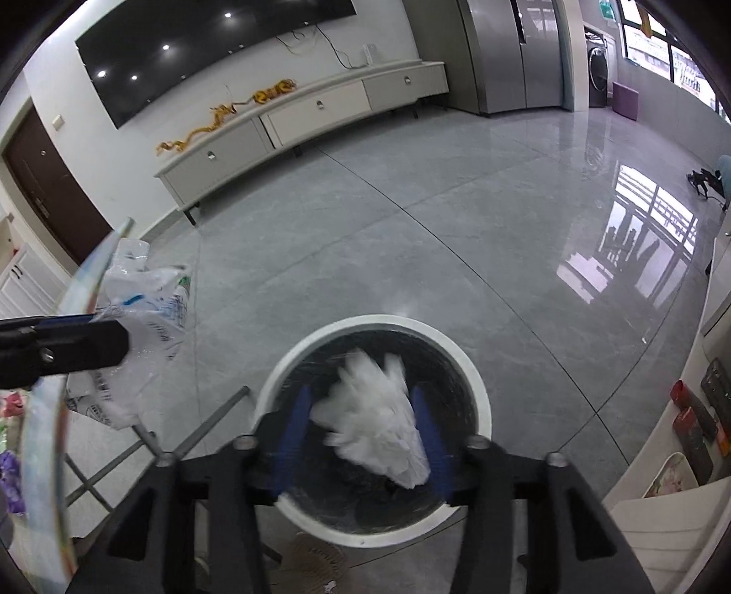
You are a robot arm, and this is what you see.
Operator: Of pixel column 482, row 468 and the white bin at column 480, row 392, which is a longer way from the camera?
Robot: white bin at column 480, row 392
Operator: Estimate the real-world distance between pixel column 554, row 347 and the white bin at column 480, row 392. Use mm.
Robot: 387
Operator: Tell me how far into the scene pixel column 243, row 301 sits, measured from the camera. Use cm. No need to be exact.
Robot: 83
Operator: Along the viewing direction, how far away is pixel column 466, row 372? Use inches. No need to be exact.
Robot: 10
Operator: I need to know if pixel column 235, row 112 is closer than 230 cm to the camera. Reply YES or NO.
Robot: YES
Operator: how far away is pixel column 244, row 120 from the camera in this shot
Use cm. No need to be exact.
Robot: 109
